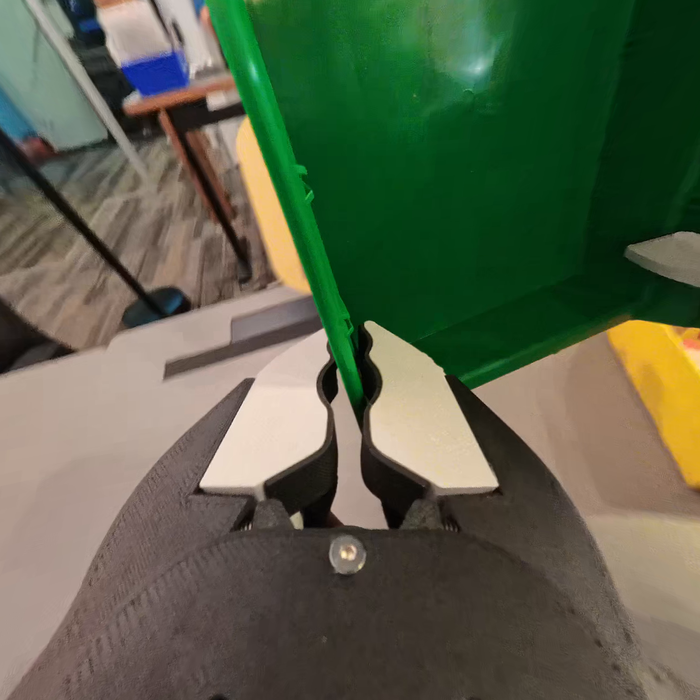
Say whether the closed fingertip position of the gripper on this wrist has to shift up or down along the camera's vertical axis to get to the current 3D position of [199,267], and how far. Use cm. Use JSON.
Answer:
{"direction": "up", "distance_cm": 58.9}

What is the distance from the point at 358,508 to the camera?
0.35m

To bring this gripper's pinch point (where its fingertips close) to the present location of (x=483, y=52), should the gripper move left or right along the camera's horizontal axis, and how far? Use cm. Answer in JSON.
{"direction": "right", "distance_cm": 6.1}

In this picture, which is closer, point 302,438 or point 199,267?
point 302,438

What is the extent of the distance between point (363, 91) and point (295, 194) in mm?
93

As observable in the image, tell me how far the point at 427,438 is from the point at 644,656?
373 mm

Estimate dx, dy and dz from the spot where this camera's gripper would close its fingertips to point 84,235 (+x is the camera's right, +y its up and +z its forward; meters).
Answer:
(-1.256, 0.533, 1.247)

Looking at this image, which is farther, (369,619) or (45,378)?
(45,378)

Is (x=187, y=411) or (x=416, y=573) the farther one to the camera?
(x=187, y=411)

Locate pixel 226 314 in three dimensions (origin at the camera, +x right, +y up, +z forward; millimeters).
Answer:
(-266, 77, 633)

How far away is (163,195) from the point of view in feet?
10.57

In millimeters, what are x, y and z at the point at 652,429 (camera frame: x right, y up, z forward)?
(369, -97, 358)

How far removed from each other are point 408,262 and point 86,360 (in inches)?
28.93

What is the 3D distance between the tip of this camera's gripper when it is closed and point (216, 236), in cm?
267.1

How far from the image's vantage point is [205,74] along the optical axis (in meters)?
1.29

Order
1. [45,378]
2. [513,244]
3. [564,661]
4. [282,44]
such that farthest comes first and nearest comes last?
[45,378] > [513,244] > [282,44] > [564,661]

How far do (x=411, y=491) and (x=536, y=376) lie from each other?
44.3cm

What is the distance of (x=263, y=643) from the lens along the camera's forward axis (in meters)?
0.04

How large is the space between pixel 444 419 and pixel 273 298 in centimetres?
61.1

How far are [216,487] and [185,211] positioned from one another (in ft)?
11.37

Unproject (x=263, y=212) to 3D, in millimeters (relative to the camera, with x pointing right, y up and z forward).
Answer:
(-110, 175, 373)

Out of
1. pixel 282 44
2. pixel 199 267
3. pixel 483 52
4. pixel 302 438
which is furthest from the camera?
pixel 199 267

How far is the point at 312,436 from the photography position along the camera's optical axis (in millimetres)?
74

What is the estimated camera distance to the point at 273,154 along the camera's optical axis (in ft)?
0.23

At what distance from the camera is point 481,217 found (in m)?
0.17

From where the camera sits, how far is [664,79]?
5.51 inches

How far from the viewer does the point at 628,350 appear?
1.320ft
